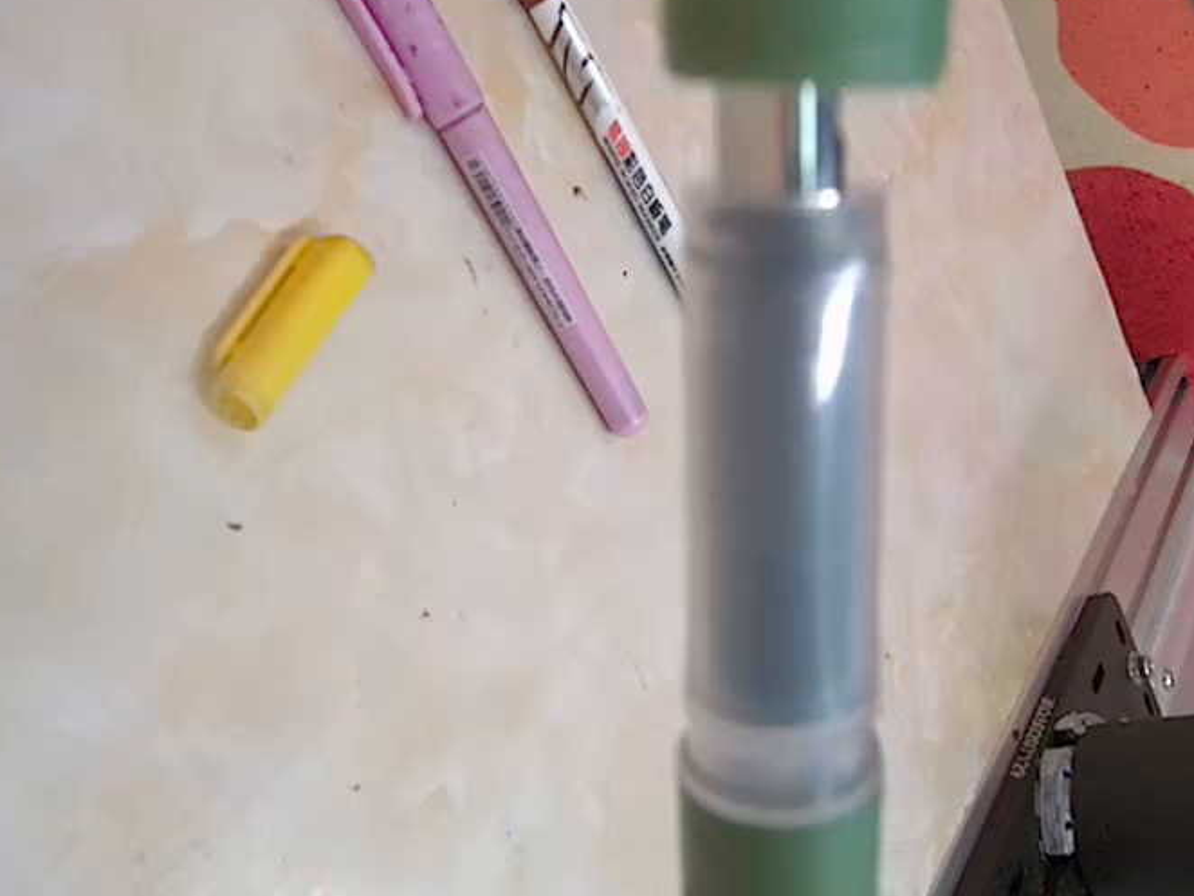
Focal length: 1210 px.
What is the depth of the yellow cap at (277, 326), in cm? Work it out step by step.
Real span ≈ 4.1 cm
Endpoints: (216, 411), (344, 236)
Span in the image = sqrt((344 - 216)^2 + (411 - 236)^2) = 217 px
Depth = focal length * real span / span in the image = 1210 * 4.1 / 217 = 22.9 cm
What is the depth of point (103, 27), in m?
0.219
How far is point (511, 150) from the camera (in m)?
0.296
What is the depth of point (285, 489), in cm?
23.0
